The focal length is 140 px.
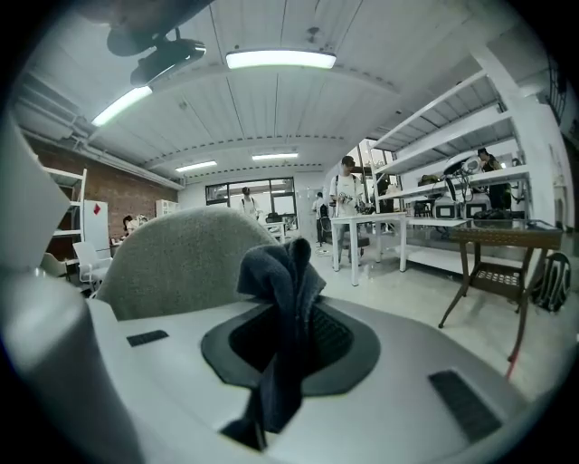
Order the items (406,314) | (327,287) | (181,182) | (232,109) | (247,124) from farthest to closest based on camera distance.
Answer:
(181,182) > (247,124) > (232,109) > (327,287) > (406,314)

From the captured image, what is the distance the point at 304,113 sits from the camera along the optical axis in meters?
2.30

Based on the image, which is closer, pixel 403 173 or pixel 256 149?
pixel 403 173

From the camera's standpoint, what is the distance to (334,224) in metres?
1.86

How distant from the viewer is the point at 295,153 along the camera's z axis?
11.198 feet

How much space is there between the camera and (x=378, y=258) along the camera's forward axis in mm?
1982

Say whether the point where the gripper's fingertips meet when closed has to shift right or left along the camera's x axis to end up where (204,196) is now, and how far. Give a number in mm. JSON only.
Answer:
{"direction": "left", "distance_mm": 3206}

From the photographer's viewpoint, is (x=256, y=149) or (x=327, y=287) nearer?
(x=327, y=287)

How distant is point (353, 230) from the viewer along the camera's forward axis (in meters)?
1.37

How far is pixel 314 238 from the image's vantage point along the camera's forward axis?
5.02 m

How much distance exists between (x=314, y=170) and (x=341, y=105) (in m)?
2.95

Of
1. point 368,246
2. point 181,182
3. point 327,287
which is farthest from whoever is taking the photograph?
point 181,182

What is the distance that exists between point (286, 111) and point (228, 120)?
3.839 ft

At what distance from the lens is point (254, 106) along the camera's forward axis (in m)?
1.96

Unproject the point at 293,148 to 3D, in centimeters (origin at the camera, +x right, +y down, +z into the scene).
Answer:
(1.6, -233.2, 368.0)

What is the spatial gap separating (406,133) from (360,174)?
15.604ft

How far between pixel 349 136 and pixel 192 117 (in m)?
3.72

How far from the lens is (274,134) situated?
2.95 meters

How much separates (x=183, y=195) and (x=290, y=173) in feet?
13.55

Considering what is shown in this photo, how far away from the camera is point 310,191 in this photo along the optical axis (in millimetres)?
4840

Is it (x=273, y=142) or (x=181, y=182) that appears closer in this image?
(x=273, y=142)

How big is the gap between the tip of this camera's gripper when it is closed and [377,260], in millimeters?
2402

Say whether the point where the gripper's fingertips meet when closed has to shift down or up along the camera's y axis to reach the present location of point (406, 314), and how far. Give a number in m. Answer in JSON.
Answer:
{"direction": "down", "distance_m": 0.640}

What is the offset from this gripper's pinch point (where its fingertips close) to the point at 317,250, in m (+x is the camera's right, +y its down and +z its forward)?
(0.622, 0.531, 3.317)

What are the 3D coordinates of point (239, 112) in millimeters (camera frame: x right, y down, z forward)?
(-1021, -2181, 2043)

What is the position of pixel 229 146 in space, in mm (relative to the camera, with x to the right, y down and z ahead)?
(-1580, -2017, 2919)

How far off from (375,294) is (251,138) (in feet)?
12.71
